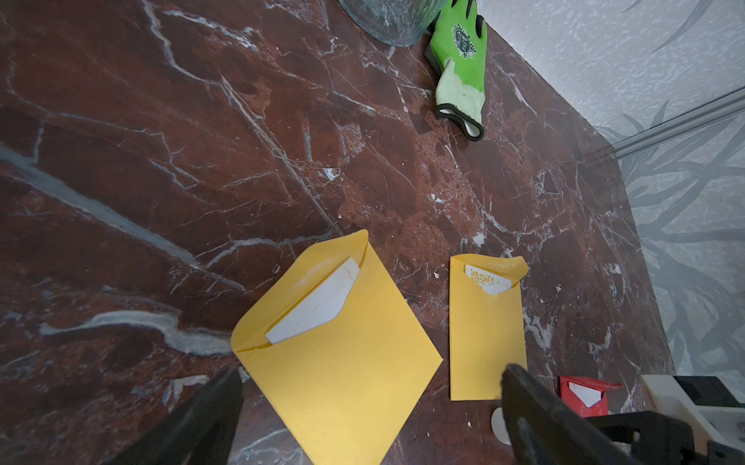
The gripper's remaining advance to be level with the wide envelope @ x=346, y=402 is four centimetres.
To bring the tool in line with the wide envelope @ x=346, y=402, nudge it left.
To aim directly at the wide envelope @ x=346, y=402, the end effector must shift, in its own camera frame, down.
